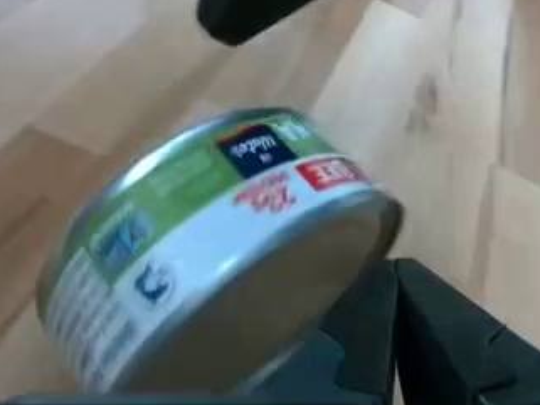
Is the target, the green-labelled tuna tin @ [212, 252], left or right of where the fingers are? left
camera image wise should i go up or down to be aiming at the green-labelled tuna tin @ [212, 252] up
